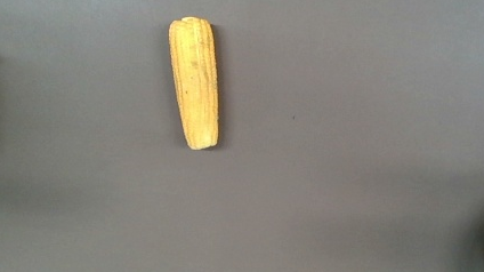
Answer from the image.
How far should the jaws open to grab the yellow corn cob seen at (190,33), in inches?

About 2 in

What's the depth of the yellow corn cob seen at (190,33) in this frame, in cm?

About 50 cm

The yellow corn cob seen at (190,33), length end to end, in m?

About 0.15 m

